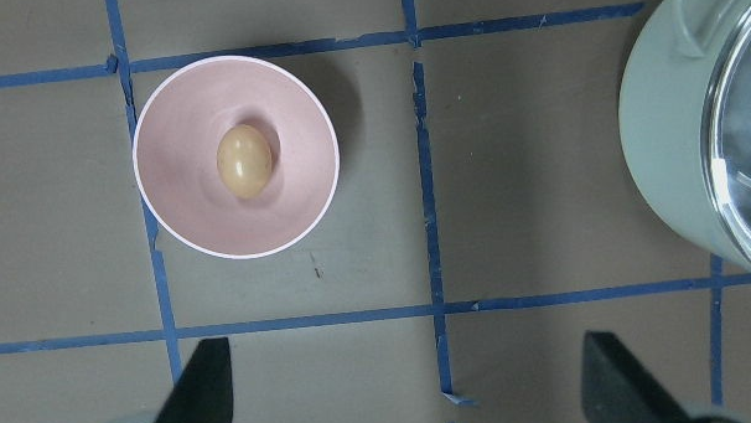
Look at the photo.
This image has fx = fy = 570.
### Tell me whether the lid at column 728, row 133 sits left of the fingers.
no

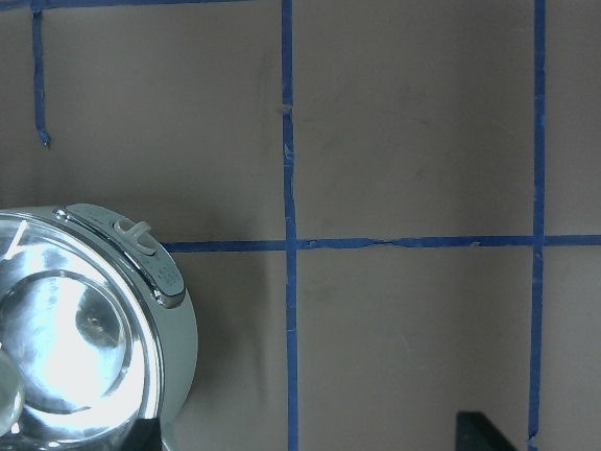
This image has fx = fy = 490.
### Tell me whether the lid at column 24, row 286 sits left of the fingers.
yes

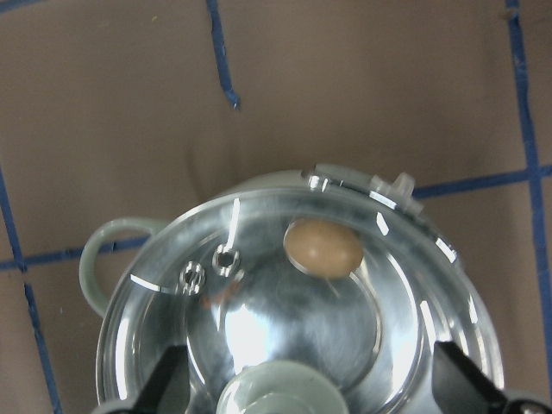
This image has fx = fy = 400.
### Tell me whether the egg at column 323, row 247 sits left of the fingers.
no

